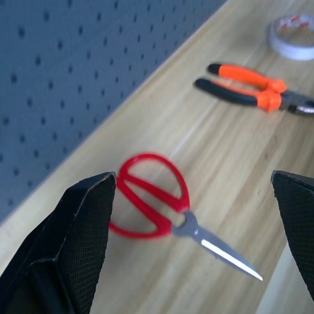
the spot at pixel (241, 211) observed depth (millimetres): 255
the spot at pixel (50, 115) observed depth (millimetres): 263
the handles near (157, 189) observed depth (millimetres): 265
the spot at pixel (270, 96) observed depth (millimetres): 294
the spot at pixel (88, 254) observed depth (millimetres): 75
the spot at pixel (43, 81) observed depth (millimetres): 230
